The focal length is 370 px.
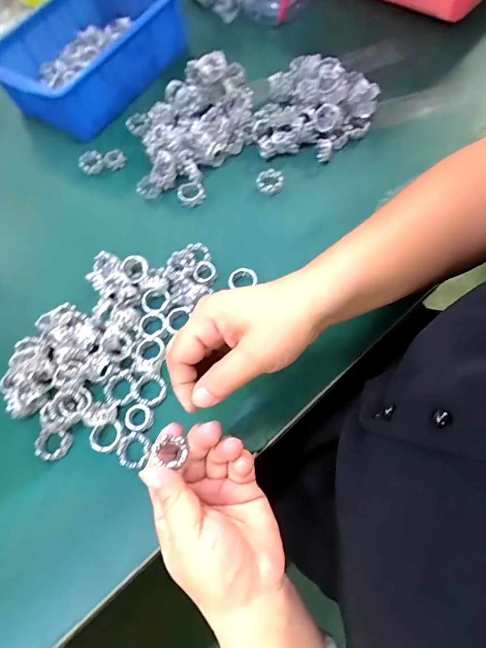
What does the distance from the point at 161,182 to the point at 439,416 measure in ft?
1.241

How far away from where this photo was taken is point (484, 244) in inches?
11.09

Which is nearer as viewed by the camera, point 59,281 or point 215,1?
point 59,281

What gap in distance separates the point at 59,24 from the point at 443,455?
2.319 feet

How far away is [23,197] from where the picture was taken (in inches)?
20.42

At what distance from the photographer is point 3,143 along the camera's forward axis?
55.0 cm

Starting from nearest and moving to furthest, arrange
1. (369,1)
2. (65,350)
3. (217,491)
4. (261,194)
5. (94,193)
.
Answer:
(217,491)
(65,350)
(261,194)
(94,193)
(369,1)

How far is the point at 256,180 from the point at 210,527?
13.81 inches

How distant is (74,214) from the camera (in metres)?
0.480

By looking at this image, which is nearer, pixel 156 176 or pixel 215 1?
pixel 156 176

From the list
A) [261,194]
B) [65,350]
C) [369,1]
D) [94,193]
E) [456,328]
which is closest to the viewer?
[456,328]

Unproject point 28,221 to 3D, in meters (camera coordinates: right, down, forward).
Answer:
(-0.282, -0.134, 0.499)

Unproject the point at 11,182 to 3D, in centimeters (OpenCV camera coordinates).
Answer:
(-32.2, -19.5, 53.0)

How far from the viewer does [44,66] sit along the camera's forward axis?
534 millimetres

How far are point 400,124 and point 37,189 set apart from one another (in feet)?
1.560

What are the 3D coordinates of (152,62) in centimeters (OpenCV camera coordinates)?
(-12.5, -36.0, 52.8)

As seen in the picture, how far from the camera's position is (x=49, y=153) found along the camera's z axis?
52.8cm

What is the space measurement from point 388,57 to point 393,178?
0.212m

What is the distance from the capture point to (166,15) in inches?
18.98

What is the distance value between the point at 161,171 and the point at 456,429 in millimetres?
401

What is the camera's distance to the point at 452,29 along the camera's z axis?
1.594 ft

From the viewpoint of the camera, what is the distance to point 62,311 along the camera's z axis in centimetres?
37.4

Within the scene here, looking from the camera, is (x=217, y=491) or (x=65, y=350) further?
(x=65, y=350)
